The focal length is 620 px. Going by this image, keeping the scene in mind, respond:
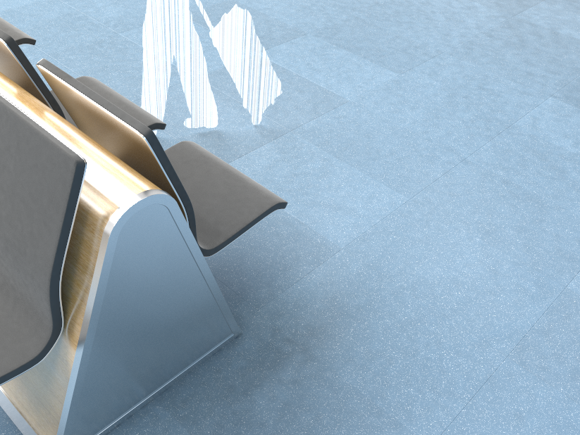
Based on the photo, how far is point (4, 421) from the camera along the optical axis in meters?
1.83

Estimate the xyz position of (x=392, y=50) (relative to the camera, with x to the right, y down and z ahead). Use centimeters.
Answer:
(66, -108, 405)

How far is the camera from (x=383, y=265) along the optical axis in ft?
8.20

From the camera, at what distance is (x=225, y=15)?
9.15 ft

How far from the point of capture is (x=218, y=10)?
4.31m

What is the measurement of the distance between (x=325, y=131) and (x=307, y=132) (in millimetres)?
94

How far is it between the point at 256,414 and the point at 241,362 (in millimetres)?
204

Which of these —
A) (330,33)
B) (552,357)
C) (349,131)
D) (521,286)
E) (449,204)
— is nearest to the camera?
(552,357)

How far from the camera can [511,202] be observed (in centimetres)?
290

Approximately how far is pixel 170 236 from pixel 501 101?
104 inches

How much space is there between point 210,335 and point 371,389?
554mm

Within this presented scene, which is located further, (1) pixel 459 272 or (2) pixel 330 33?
(2) pixel 330 33

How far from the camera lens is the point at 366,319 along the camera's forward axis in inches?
89.4

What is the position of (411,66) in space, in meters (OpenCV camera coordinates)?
(0.75, -0.94, 3.89)

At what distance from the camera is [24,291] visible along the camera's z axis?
161 centimetres

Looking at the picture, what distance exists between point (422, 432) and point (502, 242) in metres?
1.04

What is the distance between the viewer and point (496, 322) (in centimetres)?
232

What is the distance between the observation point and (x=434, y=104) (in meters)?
3.55

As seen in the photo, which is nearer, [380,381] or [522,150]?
[380,381]

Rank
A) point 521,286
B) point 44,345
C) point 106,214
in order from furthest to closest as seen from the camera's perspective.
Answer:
point 521,286 > point 44,345 > point 106,214

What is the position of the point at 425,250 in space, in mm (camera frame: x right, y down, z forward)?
(556, 135, 2590)

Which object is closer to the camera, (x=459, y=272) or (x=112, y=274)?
(x=112, y=274)

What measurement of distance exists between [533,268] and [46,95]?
6.41 ft
